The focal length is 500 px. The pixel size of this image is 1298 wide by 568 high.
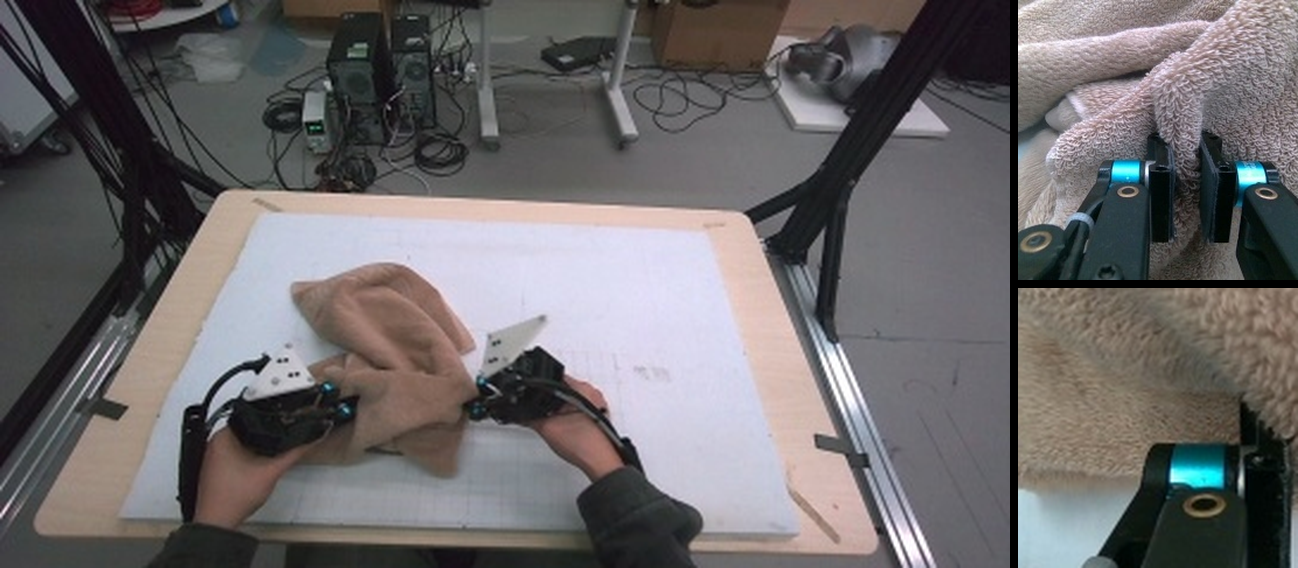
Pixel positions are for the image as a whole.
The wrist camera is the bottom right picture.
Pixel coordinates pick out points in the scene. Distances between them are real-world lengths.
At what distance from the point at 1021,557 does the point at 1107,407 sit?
58 mm

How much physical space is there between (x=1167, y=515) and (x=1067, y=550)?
9.4 centimetres

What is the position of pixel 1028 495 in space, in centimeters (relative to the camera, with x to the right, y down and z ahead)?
(-3.8, 2.0, 16.6)

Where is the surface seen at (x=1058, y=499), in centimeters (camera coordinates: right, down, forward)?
(-2.9, 2.2, 16.2)

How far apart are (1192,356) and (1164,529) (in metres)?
0.038

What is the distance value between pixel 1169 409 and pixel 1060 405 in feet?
0.099

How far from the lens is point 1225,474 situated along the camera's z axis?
8.2 cm

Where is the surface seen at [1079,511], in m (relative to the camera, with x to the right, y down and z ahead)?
(-0.022, 0.025, 0.158)

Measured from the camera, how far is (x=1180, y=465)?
0.275 feet

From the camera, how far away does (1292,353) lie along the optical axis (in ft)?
0.257

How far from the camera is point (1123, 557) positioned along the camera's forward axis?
0.235ft

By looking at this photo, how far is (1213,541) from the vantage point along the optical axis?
0.204ft

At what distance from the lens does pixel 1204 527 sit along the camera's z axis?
65mm

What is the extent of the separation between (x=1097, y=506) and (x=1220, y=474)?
81mm

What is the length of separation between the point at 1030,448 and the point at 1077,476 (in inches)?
0.59

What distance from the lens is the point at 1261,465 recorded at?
78 mm

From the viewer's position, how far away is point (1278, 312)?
0.250 ft

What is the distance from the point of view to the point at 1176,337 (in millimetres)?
89
